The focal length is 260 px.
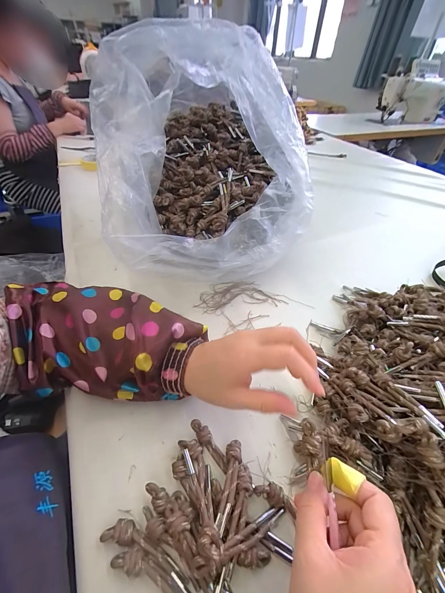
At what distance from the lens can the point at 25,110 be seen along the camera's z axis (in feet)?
3.730

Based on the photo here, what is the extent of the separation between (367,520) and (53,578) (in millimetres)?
234

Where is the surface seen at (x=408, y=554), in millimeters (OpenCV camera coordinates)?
(160, 222, 224)

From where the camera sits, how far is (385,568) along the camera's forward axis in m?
0.145

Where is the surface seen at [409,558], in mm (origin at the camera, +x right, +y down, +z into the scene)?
(159, 223, 221)

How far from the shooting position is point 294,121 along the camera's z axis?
0.327 meters

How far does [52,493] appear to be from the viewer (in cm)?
22.8

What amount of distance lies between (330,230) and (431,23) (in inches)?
86.36

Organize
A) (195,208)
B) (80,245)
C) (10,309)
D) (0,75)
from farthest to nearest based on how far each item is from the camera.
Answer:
(0,75) → (80,245) → (195,208) → (10,309)

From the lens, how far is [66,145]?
1034 mm

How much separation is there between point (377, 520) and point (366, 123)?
8.384 feet

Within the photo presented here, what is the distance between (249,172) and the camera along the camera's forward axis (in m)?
0.461

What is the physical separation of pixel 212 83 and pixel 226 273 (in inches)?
12.40

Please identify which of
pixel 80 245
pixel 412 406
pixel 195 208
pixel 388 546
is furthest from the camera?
pixel 80 245

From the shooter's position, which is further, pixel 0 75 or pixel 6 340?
pixel 0 75

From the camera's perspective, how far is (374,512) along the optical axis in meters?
0.169

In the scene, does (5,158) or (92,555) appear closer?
(92,555)

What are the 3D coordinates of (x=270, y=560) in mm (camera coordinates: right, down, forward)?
(40, 219, 216)

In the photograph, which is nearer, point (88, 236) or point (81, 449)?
point (81, 449)

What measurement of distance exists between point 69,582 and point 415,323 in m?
0.438

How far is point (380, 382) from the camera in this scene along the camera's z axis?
285mm

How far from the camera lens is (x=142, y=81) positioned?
361mm

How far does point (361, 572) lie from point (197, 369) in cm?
16.3
